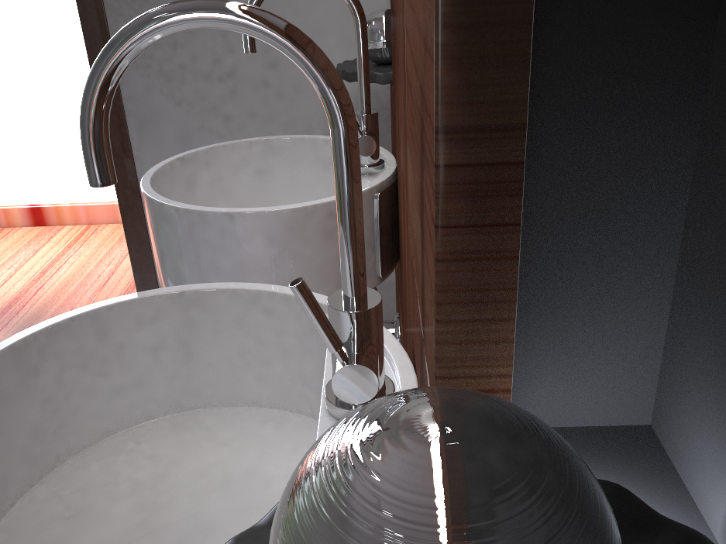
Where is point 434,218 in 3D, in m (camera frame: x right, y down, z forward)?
(0.03, -0.03, 0.32)

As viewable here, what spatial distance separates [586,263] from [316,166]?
103 cm

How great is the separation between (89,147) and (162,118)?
3.85 feet

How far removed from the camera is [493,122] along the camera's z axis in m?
0.30

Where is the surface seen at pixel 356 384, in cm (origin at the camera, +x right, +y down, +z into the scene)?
(0, 8, 49)

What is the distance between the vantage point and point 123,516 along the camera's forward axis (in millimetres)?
651

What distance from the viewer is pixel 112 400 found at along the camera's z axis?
0.75 meters

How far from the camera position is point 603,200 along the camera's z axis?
32 centimetres

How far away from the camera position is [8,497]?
0.66m

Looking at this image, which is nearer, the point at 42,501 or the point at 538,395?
the point at 538,395

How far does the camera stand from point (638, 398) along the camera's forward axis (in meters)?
0.36

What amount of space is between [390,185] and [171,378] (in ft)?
1.50

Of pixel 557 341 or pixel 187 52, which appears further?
pixel 187 52

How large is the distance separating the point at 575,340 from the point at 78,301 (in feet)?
8.44

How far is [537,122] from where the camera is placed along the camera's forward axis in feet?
0.99

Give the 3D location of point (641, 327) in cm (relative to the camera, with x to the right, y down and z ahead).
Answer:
(14, 3, 34)

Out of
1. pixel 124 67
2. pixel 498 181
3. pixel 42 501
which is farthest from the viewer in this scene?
pixel 42 501

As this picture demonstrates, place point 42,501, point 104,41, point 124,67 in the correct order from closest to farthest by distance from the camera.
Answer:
point 124,67 < point 42,501 < point 104,41

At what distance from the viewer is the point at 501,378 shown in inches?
14.0

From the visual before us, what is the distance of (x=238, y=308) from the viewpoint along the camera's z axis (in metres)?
0.74

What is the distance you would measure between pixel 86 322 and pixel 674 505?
0.58 meters

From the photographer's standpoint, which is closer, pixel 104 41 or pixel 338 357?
pixel 338 357

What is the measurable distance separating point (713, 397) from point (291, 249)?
0.73 m
